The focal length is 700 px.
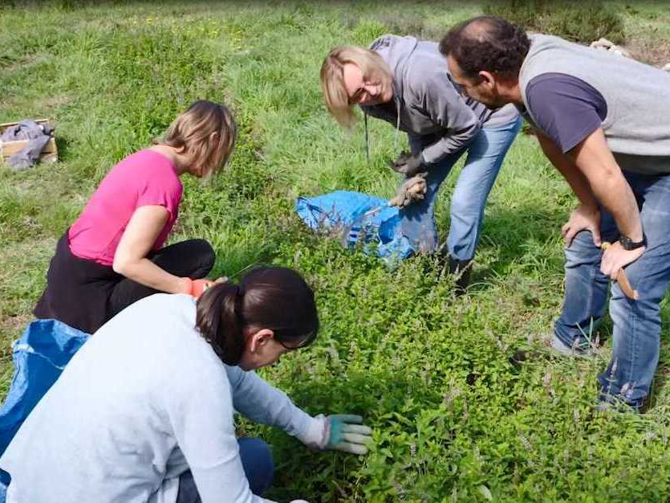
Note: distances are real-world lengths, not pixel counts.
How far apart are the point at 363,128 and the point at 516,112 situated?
242 cm

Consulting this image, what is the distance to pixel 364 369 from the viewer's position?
2.89m

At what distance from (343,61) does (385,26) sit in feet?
20.9

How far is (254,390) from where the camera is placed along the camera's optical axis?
87.9 inches

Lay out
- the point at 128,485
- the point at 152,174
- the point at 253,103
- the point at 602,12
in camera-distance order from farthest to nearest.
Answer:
the point at 602,12 → the point at 253,103 → the point at 152,174 → the point at 128,485

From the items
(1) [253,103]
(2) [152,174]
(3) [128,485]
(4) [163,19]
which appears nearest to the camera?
(3) [128,485]

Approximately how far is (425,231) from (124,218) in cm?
163

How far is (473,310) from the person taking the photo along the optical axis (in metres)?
3.11

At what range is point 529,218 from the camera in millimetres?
4600

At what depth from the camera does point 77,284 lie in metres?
3.11

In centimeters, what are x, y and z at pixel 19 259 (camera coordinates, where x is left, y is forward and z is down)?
(190, 435, 5)

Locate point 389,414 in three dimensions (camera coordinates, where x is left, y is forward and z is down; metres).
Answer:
(-0.19, 2.43, 0.56)

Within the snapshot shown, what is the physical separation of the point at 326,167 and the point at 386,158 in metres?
0.45

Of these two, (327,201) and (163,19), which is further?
(163,19)

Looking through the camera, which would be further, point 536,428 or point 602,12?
point 602,12

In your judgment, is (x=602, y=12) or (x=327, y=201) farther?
(x=602, y=12)

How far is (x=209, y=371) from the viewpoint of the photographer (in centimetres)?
180

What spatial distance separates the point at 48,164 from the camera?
5.68 metres

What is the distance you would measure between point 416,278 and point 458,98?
89 cm

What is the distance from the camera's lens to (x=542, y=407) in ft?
8.42

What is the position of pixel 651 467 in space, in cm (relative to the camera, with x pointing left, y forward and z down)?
(-105, 228, 72)

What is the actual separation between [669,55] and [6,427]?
333 inches

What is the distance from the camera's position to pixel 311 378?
9.45 ft
